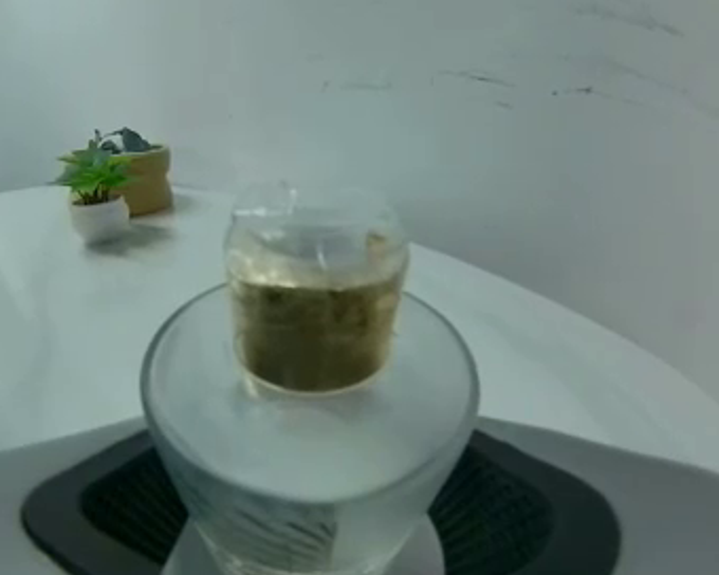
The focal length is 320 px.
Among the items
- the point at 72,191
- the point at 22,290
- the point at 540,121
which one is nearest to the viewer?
the point at 22,290

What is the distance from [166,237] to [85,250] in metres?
0.089

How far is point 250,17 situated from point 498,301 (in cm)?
47.4

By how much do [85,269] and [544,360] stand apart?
37.3cm

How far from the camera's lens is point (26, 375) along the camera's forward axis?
0.392 ft

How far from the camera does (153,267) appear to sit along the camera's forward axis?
246 mm

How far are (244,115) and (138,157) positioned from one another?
0.173 meters

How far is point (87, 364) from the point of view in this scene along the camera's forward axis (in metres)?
0.140

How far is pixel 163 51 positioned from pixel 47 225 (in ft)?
1.190

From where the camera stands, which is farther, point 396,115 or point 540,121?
point 396,115

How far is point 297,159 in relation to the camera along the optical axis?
1.352 ft

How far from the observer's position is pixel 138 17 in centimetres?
38.8

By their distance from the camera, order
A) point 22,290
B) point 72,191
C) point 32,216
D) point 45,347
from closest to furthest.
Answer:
1. point 45,347
2. point 22,290
3. point 72,191
4. point 32,216

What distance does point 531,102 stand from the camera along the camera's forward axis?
29.4cm

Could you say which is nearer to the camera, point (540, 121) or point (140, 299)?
point (140, 299)

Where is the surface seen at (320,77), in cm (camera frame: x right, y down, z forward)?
(-4.2, -26.7, 35.3)

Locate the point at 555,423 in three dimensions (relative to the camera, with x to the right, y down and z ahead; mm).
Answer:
(104, 72, 156)

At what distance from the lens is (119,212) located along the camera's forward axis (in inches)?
10.15

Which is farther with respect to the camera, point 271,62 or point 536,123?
point 271,62

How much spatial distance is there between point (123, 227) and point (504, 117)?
1.392 ft

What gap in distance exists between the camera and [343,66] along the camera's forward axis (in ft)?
1.113

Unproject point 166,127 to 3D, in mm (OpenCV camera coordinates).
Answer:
(-346, -291, 469)

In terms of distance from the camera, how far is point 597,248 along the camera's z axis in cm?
33.0
